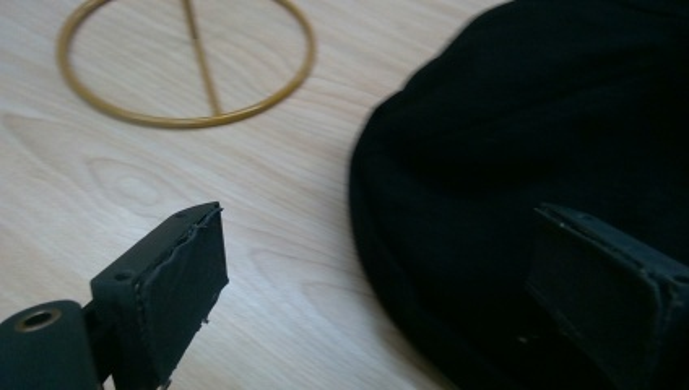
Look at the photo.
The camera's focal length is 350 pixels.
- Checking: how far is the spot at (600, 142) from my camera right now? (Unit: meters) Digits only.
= 0.113
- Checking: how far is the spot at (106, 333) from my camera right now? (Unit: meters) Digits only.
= 0.057
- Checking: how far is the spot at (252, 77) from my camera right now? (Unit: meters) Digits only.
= 0.223
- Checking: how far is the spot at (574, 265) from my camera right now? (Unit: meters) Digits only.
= 0.073
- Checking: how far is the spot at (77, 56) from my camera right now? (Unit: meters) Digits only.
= 0.215
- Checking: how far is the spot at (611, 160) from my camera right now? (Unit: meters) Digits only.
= 0.112
